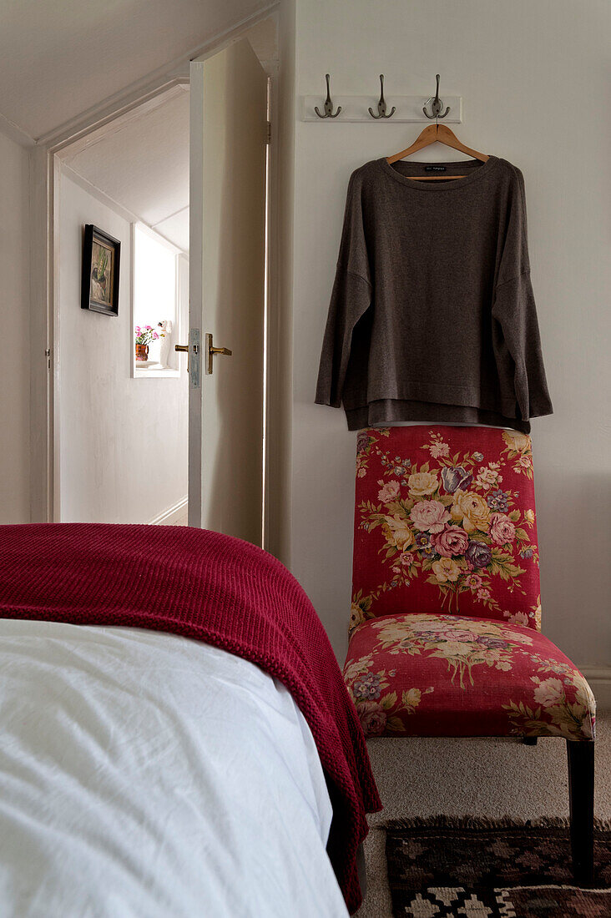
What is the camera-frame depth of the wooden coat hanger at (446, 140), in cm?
201.8
